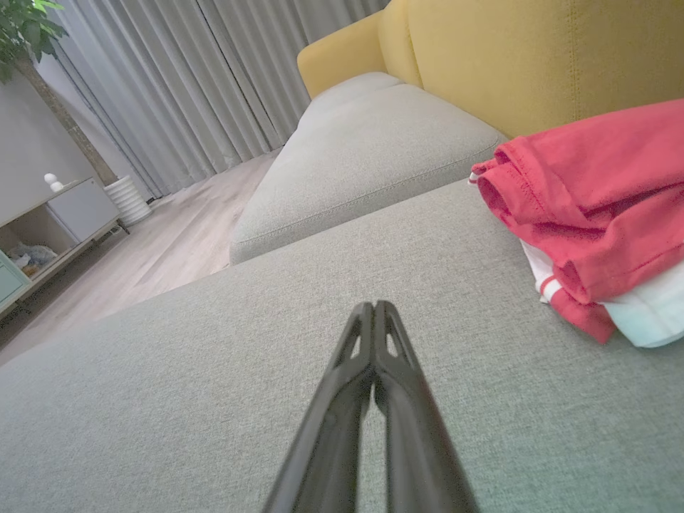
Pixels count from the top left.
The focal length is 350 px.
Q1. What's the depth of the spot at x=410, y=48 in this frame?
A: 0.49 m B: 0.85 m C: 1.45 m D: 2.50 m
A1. C: 1.45 m

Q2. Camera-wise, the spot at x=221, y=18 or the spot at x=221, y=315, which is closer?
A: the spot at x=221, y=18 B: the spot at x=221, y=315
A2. B: the spot at x=221, y=315

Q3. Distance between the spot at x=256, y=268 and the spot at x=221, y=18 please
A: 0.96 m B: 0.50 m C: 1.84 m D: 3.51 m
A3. D: 3.51 m

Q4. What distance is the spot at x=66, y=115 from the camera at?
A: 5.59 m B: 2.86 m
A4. B: 2.86 m

